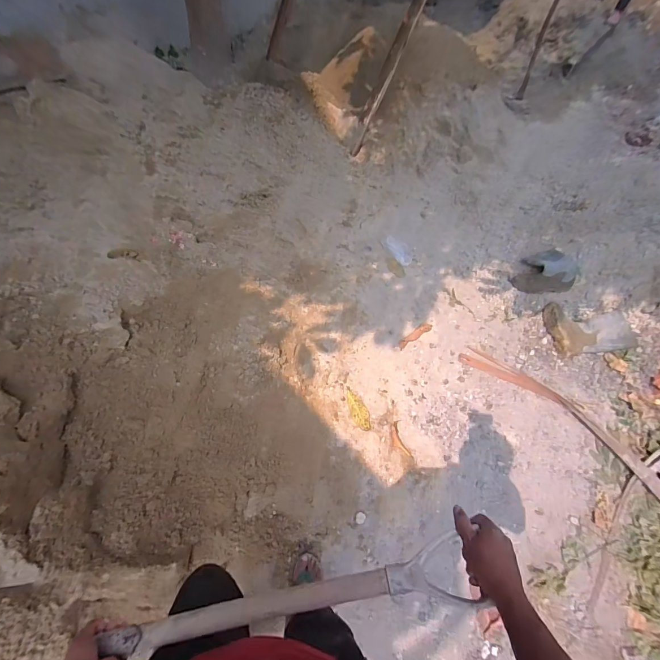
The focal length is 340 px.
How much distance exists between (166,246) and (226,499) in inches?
41.56

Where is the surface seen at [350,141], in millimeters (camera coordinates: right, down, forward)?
(126, -1151, 2059)

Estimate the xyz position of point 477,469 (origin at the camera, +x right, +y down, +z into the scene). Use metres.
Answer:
(0.594, 0.564, 1.346)

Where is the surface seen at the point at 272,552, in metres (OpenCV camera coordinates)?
(-0.206, 0.798, 1.203)

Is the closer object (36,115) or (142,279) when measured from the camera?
(142,279)

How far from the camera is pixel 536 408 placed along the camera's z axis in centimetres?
143.7

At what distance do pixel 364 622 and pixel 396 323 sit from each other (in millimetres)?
1162

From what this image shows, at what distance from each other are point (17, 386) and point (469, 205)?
2.266 meters

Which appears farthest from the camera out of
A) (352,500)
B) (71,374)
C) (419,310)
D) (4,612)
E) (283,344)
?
(419,310)

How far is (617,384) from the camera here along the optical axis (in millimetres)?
1478

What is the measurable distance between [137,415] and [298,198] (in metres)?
1.282

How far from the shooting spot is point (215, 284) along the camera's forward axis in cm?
147.0

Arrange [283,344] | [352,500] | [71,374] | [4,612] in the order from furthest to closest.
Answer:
[283,344] → [352,500] → [71,374] → [4,612]

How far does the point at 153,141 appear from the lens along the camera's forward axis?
5.677ft

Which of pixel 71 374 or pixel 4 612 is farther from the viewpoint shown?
pixel 71 374

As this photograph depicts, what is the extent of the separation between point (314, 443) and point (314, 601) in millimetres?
827

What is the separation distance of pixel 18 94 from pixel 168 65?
0.961 m

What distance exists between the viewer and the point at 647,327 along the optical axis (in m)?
1.509

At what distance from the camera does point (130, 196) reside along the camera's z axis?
5.024ft

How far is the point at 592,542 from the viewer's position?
122.9cm

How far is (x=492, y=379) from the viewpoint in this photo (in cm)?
152.1

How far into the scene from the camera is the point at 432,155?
2189 mm

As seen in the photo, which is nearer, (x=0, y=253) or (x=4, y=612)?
(x=4, y=612)
